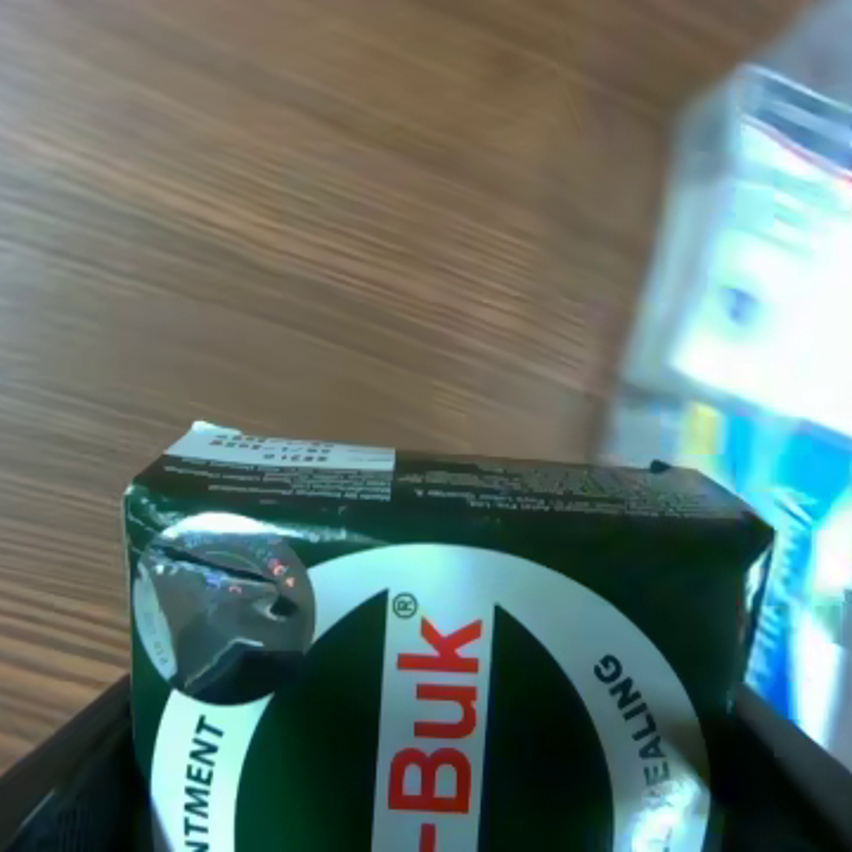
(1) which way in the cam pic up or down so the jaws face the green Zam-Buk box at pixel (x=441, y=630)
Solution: up
